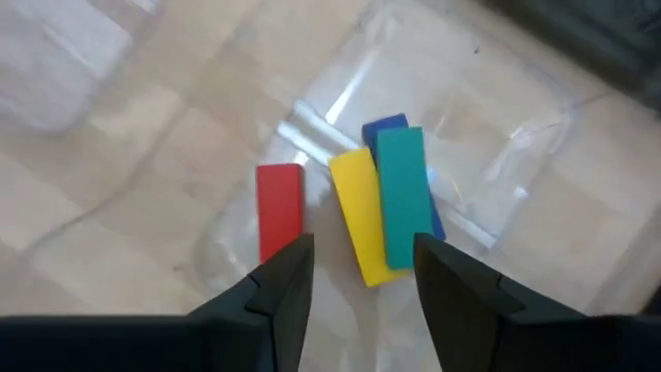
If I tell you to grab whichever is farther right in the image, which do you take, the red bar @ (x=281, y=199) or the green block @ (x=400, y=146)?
the green block
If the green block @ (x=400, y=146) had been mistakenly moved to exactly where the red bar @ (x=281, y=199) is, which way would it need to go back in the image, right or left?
right
